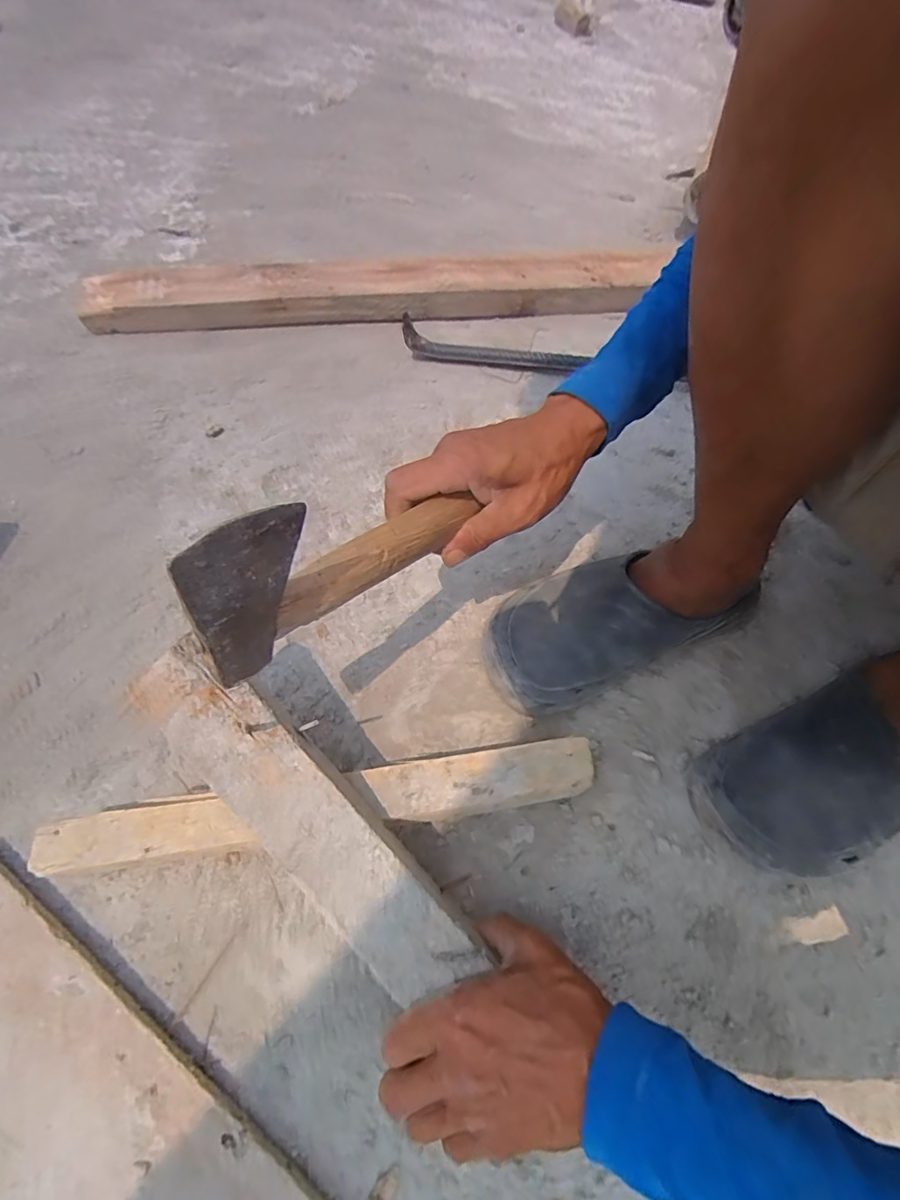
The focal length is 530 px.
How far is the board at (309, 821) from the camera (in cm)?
32.7
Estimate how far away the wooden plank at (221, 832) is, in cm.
36.9
